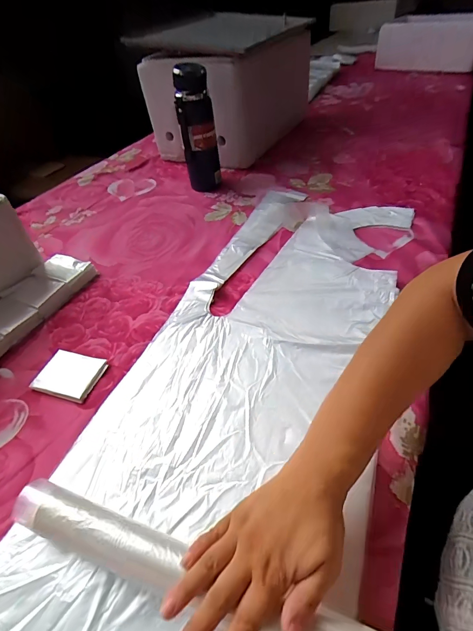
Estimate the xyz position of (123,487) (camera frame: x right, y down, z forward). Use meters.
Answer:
(-0.116, 0.176, 0.350)

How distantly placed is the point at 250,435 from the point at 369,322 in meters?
0.229

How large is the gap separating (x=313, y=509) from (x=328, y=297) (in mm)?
317

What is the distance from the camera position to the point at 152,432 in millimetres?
389

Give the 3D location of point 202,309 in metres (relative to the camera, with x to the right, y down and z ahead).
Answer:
(-0.051, -0.009, 0.515)

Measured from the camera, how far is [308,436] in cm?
28.8

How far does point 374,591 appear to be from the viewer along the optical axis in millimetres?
276

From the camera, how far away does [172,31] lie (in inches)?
42.54

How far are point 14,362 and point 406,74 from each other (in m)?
1.524

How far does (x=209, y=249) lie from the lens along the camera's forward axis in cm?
64.0

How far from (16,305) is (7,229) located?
0.124 m

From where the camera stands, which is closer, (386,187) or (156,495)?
(156,495)

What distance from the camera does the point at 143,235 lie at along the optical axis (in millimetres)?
684

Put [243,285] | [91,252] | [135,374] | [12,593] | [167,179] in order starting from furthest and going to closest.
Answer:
[167,179], [91,252], [243,285], [135,374], [12,593]

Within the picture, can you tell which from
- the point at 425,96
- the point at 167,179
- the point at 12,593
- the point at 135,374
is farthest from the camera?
the point at 425,96

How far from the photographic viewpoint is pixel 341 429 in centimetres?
27.7

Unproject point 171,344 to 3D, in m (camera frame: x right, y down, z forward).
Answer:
(-0.092, 0.041, 0.479)

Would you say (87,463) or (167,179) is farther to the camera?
(167,179)

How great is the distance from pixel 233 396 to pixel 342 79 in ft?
4.763

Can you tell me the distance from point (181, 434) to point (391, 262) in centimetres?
43.6

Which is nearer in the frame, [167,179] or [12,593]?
[12,593]

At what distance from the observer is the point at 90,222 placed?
0.731 metres

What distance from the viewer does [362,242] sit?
60.1cm
